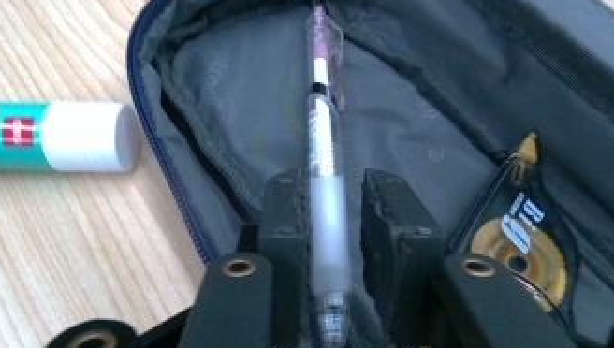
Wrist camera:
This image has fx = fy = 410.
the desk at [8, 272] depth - 14 centimeters
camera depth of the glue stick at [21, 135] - 14 centimeters
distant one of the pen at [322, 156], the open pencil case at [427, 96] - the open pencil case
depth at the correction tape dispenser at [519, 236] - 13 centimeters
